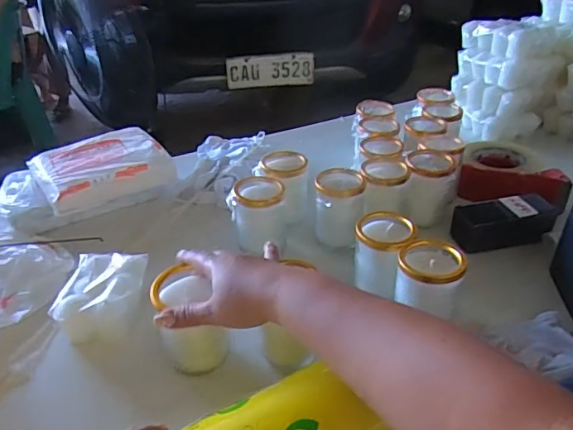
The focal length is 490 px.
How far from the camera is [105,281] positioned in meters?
0.553

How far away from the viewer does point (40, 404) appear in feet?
1.600

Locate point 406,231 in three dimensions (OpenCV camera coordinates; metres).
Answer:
(0.140, 0.020, 0.566)

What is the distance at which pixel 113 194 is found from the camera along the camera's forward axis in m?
0.735

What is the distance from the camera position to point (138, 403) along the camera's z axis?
1.636ft

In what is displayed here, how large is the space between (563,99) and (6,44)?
243.7 cm

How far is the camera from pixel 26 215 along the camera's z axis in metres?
0.699

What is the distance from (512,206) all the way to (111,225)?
0.577 meters

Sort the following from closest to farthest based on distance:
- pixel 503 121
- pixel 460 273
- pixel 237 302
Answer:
pixel 237 302
pixel 460 273
pixel 503 121

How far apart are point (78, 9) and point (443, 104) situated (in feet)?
3.695

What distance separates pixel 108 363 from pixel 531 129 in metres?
0.855

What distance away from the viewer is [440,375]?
0.930ft

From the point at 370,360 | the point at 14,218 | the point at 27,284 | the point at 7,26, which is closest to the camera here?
the point at 370,360

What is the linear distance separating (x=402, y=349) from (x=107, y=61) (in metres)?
1.666

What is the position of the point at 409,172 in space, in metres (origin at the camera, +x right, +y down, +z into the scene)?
(0.170, -0.059, 0.672)

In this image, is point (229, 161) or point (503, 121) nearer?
point (229, 161)

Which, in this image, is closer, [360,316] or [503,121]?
[360,316]

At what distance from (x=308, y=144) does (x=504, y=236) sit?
1.443 ft

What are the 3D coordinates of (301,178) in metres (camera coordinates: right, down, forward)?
(0.022, -0.052, 0.690)

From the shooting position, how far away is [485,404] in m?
0.260

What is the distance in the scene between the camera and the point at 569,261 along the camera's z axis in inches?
22.21

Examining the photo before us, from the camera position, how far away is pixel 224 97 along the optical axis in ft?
8.128

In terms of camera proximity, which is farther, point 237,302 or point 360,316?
point 237,302
